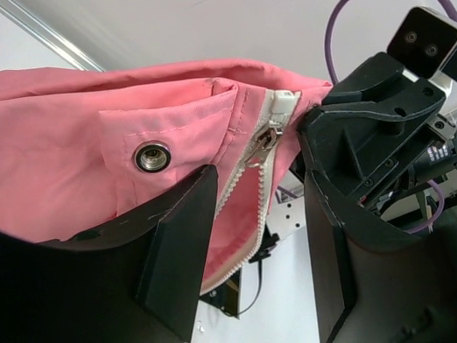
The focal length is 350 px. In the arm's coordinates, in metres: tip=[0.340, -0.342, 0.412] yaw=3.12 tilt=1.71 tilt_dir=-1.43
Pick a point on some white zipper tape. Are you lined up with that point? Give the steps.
White zipper tape: at (264, 177)
Where the gripper would land if it went straight down: (232, 190)
Offset right in the picture ≈ 0.009 m
Offset up in the picture ≈ 0.008 m
Picture right, in the arm's axes = (cos(yaw), sin(yaw)) = (cos(3.12), sin(3.12)) = (-1.000, 0.022)
Picture up, in the arm's axes = (-sin(yaw), cos(yaw)) = (-0.022, -1.000)
Move = offset right * picture right + offset up * picture up = 0.009 * (-1.000, 0.022) + 0.008 * (-0.022, -1.000) = (-0.009, -0.008) m
Goal = tip + move = (0.340, -0.342) + (-0.009, -0.008) = (0.331, -0.350) m
Distance to move = sqrt((-0.009)^2 + (-0.008)^2) = 0.012 m
Lined up (within 0.02 m)? 0.012 < 0.02, so yes
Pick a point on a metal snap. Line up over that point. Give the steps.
Metal snap: at (152, 157)
Where the gripper would land if it went straight down: (232, 190)
Offset right in the picture ≈ -0.042 m
Offset up in the picture ≈ -0.016 m, ignoring height (the point only appears above the landing spot because of the viewpoint)
Picture right, in the arm's axes = (cos(yaw), sin(yaw)) = (cos(3.12), sin(3.12)) = (-1.000, 0.022)
Picture up, in the arm's axes = (-sin(yaw), cos(yaw)) = (-0.022, -1.000)
Move = offset right * picture right + offset up * picture up = -0.042 * (-1.000, 0.022) + (-0.016) * (-0.022, -1.000) = (0.042, 0.015) m
Goal = tip + move = (0.340, -0.342) + (0.042, 0.015) = (0.382, -0.327) m
Distance to move = sqrt(0.042^2 + 0.015^2) = 0.045 m
Lined up already (within 0.02 m)? 0.045 >= 0.02, so no
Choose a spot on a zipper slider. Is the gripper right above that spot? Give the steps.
Zipper slider: at (267, 138)
Where the gripper would land if it went straight down: (232, 190)
Offset right in the picture ≈ -0.006 m, ignoring height (the point only appears right of the landing spot because of the viewpoint)
Offset up in the picture ≈ 0.011 m
Picture right, in the arm's axes = (cos(yaw), sin(yaw)) = (cos(3.12), sin(3.12)) = (-1.000, 0.022)
Picture up, in the arm's axes = (-sin(yaw), cos(yaw)) = (-0.022, -1.000)
Move = offset right * picture right + offset up * picture up = -0.006 * (-1.000, 0.022) + 0.011 * (-0.022, -1.000) = (0.006, -0.011) m
Goal = tip + move = (0.340, -0.342) + (0.006, -0.011) = (0.346, -0.353) m
Distance to move = sqrt(0.006^2 + (-0.011)^2) = 0.013 m
Lined up (within 0.02 m)? 0.013 < 0.02, so yes
